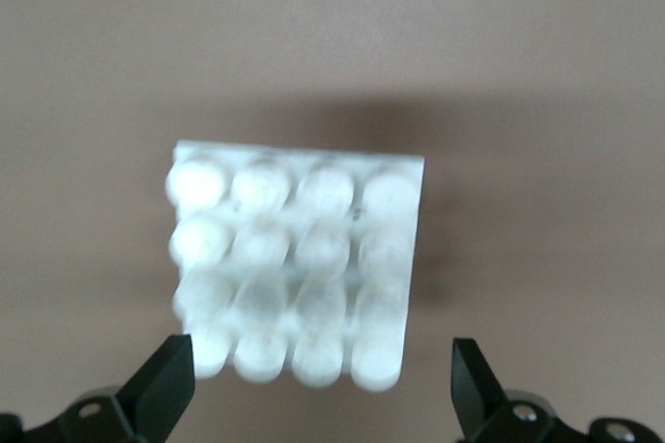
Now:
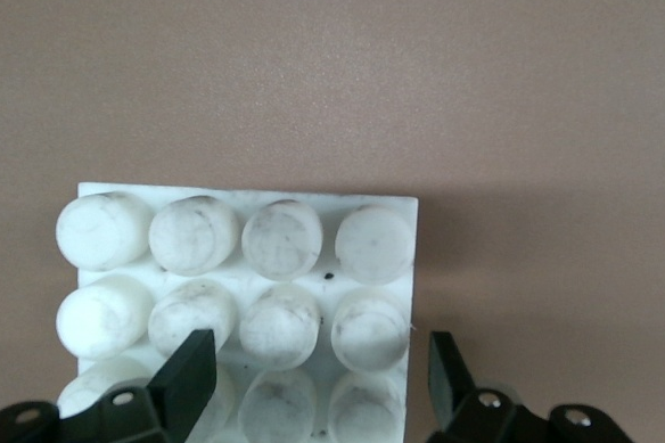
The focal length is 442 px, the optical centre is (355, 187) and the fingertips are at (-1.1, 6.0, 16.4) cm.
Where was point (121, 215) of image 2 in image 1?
[212, 175]
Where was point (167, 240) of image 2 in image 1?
[245, 194]
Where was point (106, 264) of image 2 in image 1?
[202, 208]
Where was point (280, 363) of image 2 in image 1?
[322, 277]
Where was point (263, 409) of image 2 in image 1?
[312, 308]
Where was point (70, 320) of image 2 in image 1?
[178, 246]
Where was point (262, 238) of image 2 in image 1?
[311, 195]
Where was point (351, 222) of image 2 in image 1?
[374, 184]
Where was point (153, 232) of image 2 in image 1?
[235, 188]
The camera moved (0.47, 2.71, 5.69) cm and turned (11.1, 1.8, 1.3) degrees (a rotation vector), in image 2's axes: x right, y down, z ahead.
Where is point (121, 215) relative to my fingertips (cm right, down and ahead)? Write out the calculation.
In image 1: (212, 175)
Lens distortion: small
Corrected for the turn = (212, 175) rotated by (-11.1, -1.8, -1.3) degrees = (195, 265)
Disparity in x = 195 - 121 = 74 px
Pixels from centre = 195 - 355 = -160 px
Depth = (focal length * move right - pixels from centre * move ahead) / disparity = (442 * 0.47 - (-160) * 5.69) / 74 = (207.74 - (-910.4)) / 74 = 1118.14 / 74 = 15.1 cm
Right of the camera = (x - centre x) * depth / focal length = (121 - 355) * 15.1 / 442 = -8.0 cm
Down from the camera = (y - centre y) * depth / focal length = (215 - 187) * 15.1 / 442 = 1.0 cm
Offset = (right, down, depth) - fingertips = (-8.0, 1.0, 15.1) - (-1.1, 6.0, 16.4) = (-6.9, -5.0, -1.3) cm
Would the fingertips close on that exact spot? no
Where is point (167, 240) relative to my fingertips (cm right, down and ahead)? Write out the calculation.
In image 1: (245, 194)
Lens distortion: small
Corrected for the turn = (245, 194) rotated by (-11.1, -1.8, -1.3) degrees = (229, 284)
Disparity in x = 229 - 167 = 62 px
Pixels from centre = 229 - 355 = -126 px
Depth = (focal length * move right - pixels from centre * move ahead) / disparity = (442 * 0.47 - (-126) * 5.69) / 62 = (207.74 - (-716.94)) / 62 = 924.68 / 62 = 14.9 cm
Right of the camera = (x - centre x) * depth / focal length = (167 - 355) * 14.9 / 442 = -6.3 cm
Down from the camera = (y - centre y) * depth / focal length = (240 - 187) * 14.9 / 442 = 1.8 cm
Offset = (right, down, depth) - fingertips = (-6.3, 1.8, 14.9) - (-1.1, 6.0, 16.4) = (-5.2, -4.2, -1.5) cm
Would the fingertips close on that exact spot? no
